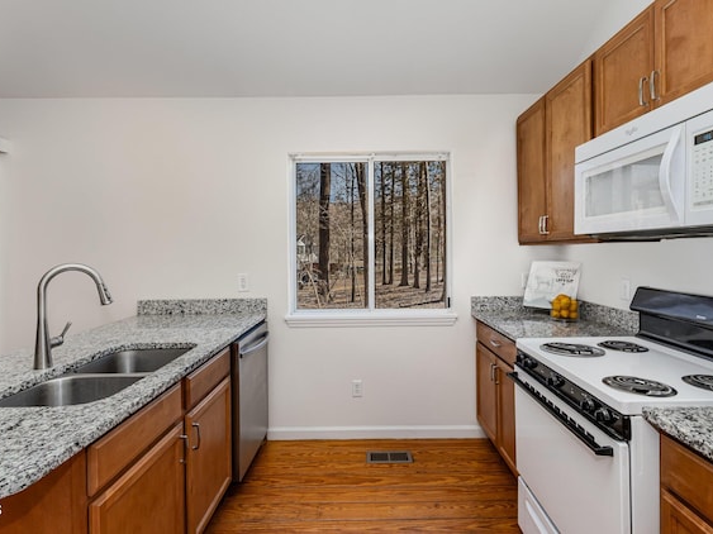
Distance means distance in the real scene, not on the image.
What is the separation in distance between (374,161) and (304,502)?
226 cm

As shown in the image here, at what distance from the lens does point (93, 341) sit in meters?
1.99

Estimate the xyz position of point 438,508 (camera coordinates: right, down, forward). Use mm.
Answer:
(438, 1279, 2064)

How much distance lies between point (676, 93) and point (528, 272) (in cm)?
158

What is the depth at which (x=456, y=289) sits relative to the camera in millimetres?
2853

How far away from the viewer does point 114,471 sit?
112 cm

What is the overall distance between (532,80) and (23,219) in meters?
3.73

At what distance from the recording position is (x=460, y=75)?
2.66 m

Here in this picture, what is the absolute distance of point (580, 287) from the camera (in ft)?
8.42

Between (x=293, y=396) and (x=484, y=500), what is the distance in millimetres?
1419

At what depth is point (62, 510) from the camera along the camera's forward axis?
97 cm

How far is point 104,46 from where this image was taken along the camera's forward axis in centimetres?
248

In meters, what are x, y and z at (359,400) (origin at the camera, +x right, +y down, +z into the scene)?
(0.02, 0.97, 2.85)

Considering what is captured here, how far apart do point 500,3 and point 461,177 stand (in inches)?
41.7

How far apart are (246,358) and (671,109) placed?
2229 mm

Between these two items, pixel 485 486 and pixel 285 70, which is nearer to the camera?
pixel 485 486

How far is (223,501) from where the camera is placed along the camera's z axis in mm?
2157

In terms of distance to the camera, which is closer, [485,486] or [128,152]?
[485,486]

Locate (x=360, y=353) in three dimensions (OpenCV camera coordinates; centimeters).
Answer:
(3, 63, 286)

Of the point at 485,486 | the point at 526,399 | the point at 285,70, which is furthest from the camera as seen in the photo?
the point at 285,70

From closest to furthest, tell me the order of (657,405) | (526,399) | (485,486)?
(657,405)
(526,399)
(485,486)

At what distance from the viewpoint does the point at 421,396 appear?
2838 millimetres
